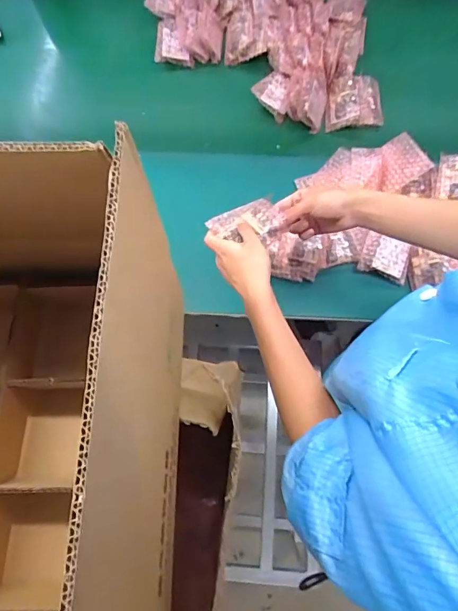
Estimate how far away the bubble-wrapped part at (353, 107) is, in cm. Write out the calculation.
Endpoints: (325, 113), (382, 113)
Real size ~ 12.5 cm
Size in the image = 382 - 325 = 57 px
Focal length ~ 420 px
Distance from the camera = focal length * real size / size in the image = 420 * 12.5 / 57 = 92.1 cm
